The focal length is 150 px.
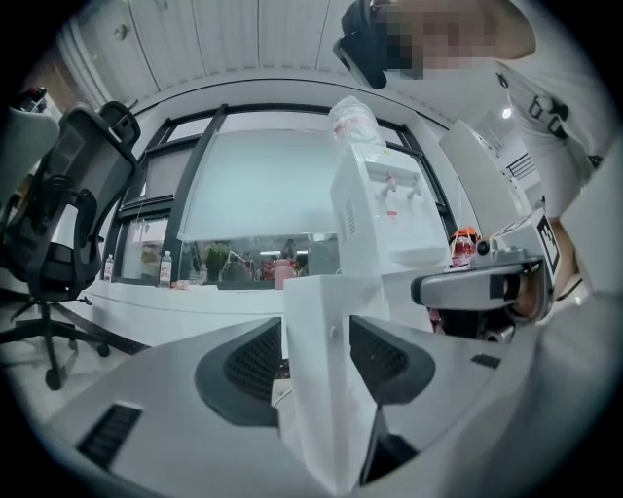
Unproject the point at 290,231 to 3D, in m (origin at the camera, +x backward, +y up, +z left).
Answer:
(-1.053, 0.111, 0.168)

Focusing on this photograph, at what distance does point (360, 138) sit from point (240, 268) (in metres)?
1.029

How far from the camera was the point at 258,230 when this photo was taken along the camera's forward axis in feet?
3.345

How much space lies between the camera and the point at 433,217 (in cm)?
41.8

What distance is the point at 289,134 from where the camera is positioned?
52.47 inches

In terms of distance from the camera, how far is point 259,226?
40.46 inches

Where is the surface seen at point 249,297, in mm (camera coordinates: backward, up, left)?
(-575, -216, 271)

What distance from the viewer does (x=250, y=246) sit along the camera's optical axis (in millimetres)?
998

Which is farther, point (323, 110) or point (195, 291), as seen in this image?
point (323, 110)

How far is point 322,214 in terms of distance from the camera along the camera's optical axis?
1.124m

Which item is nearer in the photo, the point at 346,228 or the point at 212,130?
the point at 346,228

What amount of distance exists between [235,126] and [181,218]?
1273mm

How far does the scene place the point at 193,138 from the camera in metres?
1.087

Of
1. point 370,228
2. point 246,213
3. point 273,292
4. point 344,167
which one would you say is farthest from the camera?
point 246,213

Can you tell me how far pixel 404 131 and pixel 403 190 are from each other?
2.304m

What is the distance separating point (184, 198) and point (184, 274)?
0.602 meters

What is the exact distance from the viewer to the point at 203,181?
41.41 inches

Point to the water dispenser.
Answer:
(375, 209)
